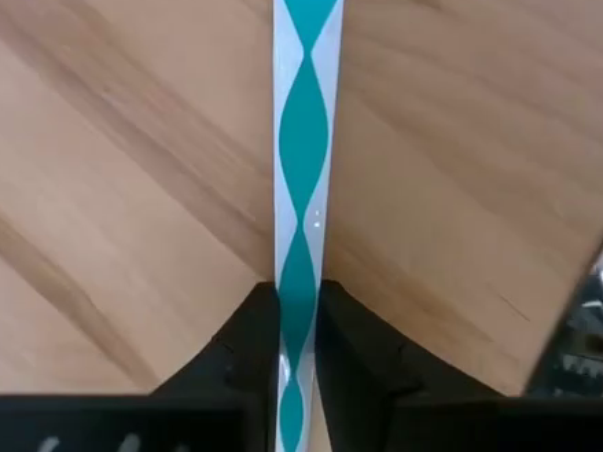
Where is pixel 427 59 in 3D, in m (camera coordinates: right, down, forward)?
(0.023, -0.030, 0.084)

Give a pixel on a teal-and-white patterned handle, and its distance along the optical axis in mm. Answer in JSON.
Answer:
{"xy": [305, 227], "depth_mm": 89}

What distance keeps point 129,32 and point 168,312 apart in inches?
2.39

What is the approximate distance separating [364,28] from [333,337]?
2.29 inches

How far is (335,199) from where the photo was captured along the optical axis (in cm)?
9.0

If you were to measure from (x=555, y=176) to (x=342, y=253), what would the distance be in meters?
0.041

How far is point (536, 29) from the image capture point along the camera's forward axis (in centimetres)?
8.2

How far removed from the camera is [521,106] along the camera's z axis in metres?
0.084

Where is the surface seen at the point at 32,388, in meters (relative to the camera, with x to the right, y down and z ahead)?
(-0.068, 0.041, 0.106)

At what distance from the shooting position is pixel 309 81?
0.082 m

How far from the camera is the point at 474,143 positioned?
85 millimetres

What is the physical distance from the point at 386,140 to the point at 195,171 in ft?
0.128

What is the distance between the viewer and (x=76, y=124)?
9.4cm

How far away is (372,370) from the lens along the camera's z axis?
0.216 feet

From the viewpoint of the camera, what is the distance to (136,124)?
0.302 ft
